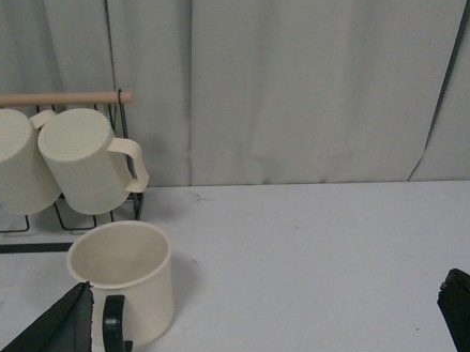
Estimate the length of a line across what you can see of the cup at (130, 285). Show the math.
True span: about 11.8 cm
Opposite edges: (107, 224), (151, 340)
Span in pixels = sqrt((151 - 107)^2 + (340 - 224)^2) = 124 px
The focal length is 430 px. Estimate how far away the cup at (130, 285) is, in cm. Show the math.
Distance = focal length * true span / span in pixels = 430 * 11.8 / 124 = 40.9 cm
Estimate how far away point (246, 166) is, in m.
0.630
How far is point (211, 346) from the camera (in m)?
0.400
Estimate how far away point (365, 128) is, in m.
0.592
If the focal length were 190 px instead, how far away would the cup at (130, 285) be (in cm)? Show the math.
Distance = focal length * true span / span in pixels = 190 * 11.8 / 124 = 18.1 cm
